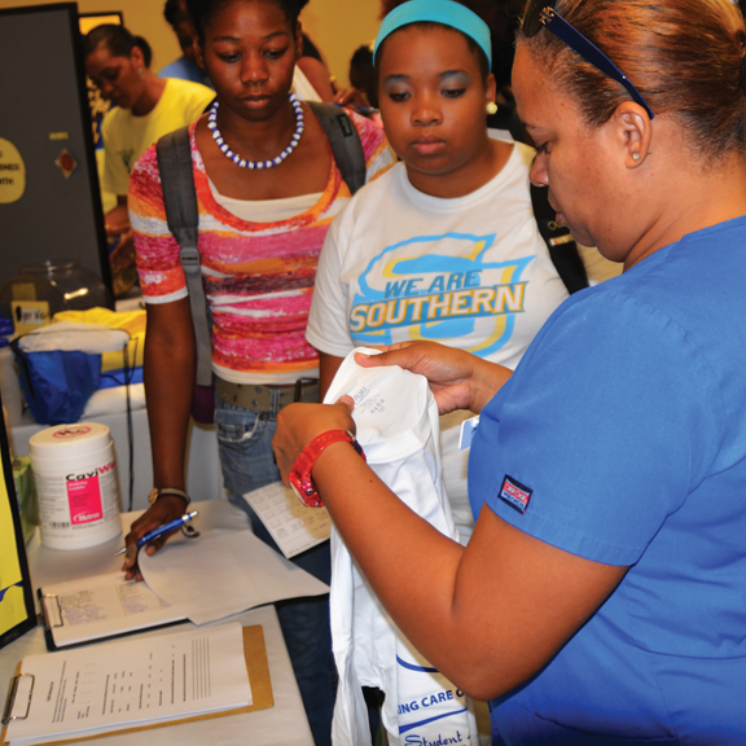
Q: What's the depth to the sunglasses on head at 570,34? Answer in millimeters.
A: 1249 millimeters
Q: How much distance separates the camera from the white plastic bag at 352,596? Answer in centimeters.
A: 147.6 centimeters
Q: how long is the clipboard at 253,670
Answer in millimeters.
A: 314 millimeters
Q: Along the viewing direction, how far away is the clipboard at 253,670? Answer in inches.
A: 64.6 inches
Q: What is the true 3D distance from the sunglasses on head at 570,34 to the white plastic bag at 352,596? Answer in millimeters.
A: 625 millimeters
